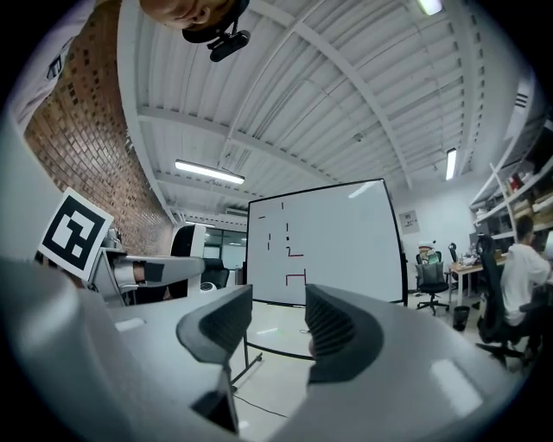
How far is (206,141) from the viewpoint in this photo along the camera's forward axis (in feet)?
5.833

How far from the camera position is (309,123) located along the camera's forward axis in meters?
1.576

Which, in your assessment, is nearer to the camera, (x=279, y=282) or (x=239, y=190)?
(x=279, y=282)

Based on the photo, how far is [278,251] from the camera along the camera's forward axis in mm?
1021

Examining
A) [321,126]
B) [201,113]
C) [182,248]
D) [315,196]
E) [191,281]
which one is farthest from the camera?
[321,126]

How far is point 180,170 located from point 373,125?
3764 mm

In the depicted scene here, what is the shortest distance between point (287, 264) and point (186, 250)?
0.882m

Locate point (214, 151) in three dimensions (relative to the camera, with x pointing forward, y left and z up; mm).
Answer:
(2012, 1122, 1220)

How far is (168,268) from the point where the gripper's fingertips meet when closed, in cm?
11.1

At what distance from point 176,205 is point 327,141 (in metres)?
4.555

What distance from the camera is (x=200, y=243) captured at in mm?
174

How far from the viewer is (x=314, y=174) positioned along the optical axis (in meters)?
2.495

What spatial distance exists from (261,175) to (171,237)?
4605 mm

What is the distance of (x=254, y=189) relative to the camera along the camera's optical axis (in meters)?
3.348

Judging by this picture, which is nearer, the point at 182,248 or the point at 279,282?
the point at 182,248

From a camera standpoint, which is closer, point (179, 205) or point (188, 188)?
point (188, 188)

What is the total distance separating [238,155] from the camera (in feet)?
7.150

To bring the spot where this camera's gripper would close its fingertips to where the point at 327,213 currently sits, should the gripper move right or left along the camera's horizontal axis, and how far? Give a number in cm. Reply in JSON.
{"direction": "right", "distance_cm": 38.4}

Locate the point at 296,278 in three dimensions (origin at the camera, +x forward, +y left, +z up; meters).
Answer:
(0.908, -0.138, -0.430)

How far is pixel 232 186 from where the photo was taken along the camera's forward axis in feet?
10.395

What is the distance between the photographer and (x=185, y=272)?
0.125 m

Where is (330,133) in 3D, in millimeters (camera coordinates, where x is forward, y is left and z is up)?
(1723, -815, 1356)

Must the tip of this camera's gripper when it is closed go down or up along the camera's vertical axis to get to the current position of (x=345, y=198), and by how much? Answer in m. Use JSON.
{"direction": "up", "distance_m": 0.223}

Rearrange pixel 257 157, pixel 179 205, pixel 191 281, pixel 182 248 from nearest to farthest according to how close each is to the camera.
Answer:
pixel 191 281 → pixel 182 248 → pixel 257 157 → pixel 179 205

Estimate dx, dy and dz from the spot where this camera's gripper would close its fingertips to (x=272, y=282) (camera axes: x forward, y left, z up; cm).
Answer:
(85.9, 3.6, -44.1)

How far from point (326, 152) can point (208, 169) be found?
204.5 centimetres

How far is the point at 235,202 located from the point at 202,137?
2.370 metres
